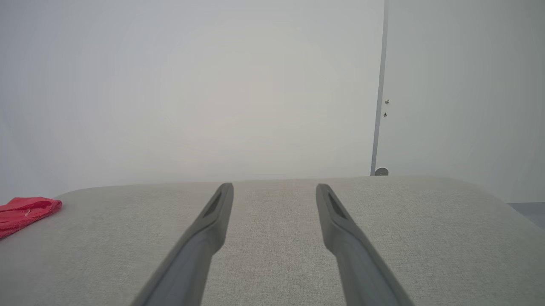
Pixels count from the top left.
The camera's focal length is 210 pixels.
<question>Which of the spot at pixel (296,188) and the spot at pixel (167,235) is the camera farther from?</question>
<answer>spot at pixel (296,188)</answer>
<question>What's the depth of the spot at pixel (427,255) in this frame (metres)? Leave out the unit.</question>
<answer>0.257</answer>
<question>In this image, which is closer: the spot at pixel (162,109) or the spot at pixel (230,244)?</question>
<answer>spot at pixel (230,244)</answer>
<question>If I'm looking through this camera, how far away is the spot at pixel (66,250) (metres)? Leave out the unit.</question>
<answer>0.329</answer>
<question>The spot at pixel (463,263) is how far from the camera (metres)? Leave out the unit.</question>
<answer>0.243</answer>
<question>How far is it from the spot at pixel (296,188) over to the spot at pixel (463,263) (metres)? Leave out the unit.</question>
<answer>0.269</answer>
